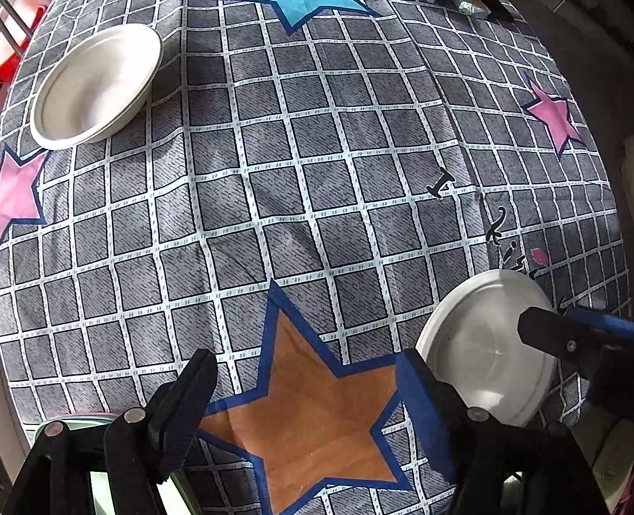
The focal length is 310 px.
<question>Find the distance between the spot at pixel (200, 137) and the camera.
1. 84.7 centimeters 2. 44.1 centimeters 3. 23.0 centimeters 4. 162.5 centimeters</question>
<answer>3</answer>
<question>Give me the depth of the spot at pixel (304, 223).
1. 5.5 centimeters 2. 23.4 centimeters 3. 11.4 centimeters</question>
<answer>2</answer>
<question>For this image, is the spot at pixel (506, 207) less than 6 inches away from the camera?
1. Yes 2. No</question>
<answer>2</answer>
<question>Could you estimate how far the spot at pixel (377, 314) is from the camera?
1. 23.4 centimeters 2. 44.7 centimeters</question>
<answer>1</answer>
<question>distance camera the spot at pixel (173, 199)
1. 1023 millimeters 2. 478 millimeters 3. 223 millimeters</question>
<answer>3</answer>
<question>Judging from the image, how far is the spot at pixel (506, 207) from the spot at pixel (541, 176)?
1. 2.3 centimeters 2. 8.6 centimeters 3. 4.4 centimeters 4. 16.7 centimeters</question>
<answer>2</answer>
